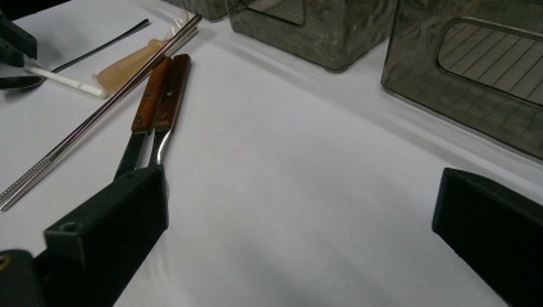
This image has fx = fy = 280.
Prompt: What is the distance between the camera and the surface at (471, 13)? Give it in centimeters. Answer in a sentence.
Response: Along the camera's viewing axis, the surface at (471, 13) is 14.0 cm out.

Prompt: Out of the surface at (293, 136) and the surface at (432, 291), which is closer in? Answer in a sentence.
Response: Between the surface at (293, 136) and the surface at (432, 291), the one that comes first in depth is the surface at (432, 291).

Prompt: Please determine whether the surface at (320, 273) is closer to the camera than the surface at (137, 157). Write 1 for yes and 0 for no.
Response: 1

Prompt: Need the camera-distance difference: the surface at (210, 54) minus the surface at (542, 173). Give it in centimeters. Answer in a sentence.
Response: The range offset of the surface at (210, 54) beyond the surface at (542, 173) is 13.0 cm.

